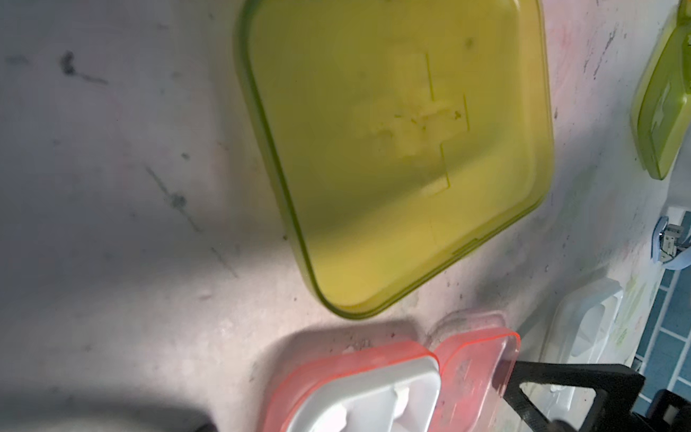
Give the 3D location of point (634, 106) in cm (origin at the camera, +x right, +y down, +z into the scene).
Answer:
(18.5, -6.6, 21.1)

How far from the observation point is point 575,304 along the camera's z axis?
8.91 inches

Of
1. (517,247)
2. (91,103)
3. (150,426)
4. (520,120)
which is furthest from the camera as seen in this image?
(517,247)

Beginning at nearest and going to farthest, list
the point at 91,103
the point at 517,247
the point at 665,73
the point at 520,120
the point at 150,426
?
the point at 91,103 → the point at 150,426 → the point at 520,120 → the point at 517,247 → the point at 665,73

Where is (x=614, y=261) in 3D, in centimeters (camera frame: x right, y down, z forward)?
(23.4, 3.7, 28.4)

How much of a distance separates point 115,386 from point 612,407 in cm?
21.9

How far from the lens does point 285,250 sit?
9.5 cm

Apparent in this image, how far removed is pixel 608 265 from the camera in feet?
0.911

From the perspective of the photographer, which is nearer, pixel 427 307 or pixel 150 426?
pixel 150 426

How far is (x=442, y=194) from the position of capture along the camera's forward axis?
119mm

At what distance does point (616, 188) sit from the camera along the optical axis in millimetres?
234

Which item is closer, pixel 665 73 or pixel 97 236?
pixel 97 236

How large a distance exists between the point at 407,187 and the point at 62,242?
0.267 ft

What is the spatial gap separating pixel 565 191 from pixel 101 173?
202 millimetres

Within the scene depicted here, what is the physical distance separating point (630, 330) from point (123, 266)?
540 millimetres

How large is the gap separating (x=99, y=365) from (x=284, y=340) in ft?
0.137

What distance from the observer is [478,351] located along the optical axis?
0.173 meters

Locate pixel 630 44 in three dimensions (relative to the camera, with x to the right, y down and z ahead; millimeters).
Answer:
(158, -88, 183)

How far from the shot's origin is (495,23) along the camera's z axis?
0.362 ft

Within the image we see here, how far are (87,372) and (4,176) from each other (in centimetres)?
3.8

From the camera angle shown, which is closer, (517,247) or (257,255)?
(257,255)

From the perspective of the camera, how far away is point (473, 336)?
16.2 centimetres

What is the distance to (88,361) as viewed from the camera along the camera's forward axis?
0.077 metres
